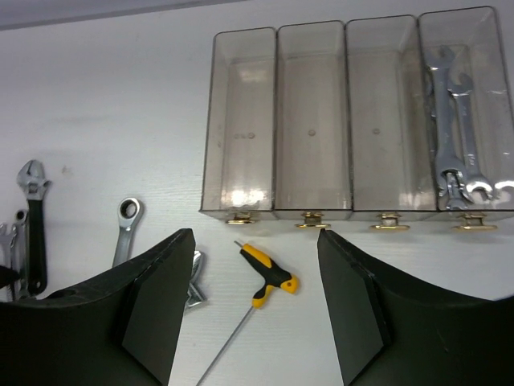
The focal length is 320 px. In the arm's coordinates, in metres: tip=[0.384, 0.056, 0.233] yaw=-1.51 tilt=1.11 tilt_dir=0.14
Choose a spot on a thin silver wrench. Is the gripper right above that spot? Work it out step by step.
Thin silver wrench: pixel (446, 162)
Spot straight below the gripper: (291, 257)
Offset right in the picture ≈ 0.180 m
Offset up in the picture ≈ 0.101 m
Picture right, in the arm's axes = (cos(yaw), sin(yaw)) = (cos(-1.51), sin(-1.51)) = (0.061, -0.998)
Picture up, in the arm's axes = (-sin(yaw), cos(yaw)) = (0.998, 0.061)
Move = offset right * picture right + offset up * picture up = 0.180 * (0.061, -0.998) + 0.101 * (0.998, 0.061) = (0.112, -0.173) m
New position = tip + move = (0.384, 0.056) + (0.112, -0.173) = (0.496, -0.117) m
Length of the move = sqrt(0.112^2 + (-0.173)^2) = 0.206 m
Lined up (within 0.02 m)? 0.206 >= 0.02, so no
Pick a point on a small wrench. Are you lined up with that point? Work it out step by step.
Small wrench: pixel (461, 92)
Spot straight below the gripper: (291, 257)
Offset right in the picture ≈ 0.210 m
Offset up in the picture ≈ 0.189 m
Picture right, in the arm's axes = (cos(yaw), sin(yaw)) = (cos(-1.51), sin(-1.51)) = (0.061, -0.998)
Picture up, in the arm's axes = (-sin(yaw), cos(yaw)) = (0.998, 0.061)
Move = offset right * picture right + offset up * picture up = 0.210 * (0.061, -0.998) + 0.189 * (0.998, 0.061) = (0.201, -0.198) m
New position = tip + move = (0.384, 0.056) + (0.201, -0.198) = (0.585, -0.142) m
Length of the move = sqrt(0.201^2 + (-0.198)^2) = 0.282 m
Lined up (within 0.02 m)? 0.282 >= 0.02, so no
